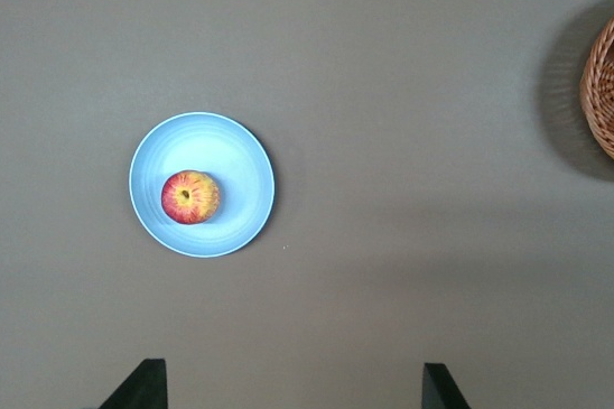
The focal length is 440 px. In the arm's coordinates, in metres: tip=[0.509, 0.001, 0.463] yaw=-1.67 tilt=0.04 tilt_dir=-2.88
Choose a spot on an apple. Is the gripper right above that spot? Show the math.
Apple: at (191, 193)
Spot straight below the gripper: (311, 225)
Gap right in the image ≈ -0.153 m
Gap up in the image ≈ 0.054 m
Image right, in the arm's axes = (cos(yaw), sin(yaw)) = (cos(-1.67), sin(-1.67)) = (-0.099, -0.995)
Image up, in the arm's axes = (-sin(yaw), cos(yaw)) = (0.995, -0.099)
Move = gap right · image right + gap up · image up = -0.153 · (-0.099, -0.995) + 0.054 · (0.995, -0.099) = (0.069, 0.147) m
New position = tip + move = (0.509, 0.001) + (0.069, 0.147) = (0.578, 0.148) m
Length of the move = √(0.069² + 0.147²) = 0.162 m
Lined up (within 0.02 m)? 0.162 ≥ 0.02, so no
